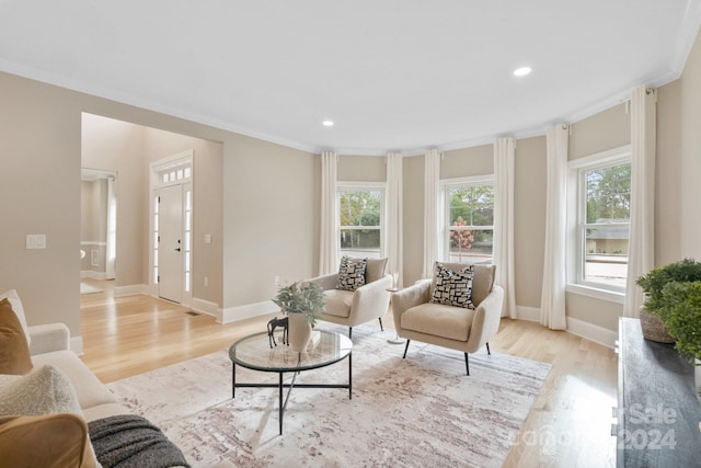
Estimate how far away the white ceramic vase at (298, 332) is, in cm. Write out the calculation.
Endpoints: (299, 313), (300, 352)
True size ≈ 27.2 cm
Size in the image = √((300 − 299)² + (352 − 313)²) = 39 px
Focal length ≈ 340 px
Depth = focal length × true size / size in the image = 340 × 27.2 / 39 = 237.1 cm
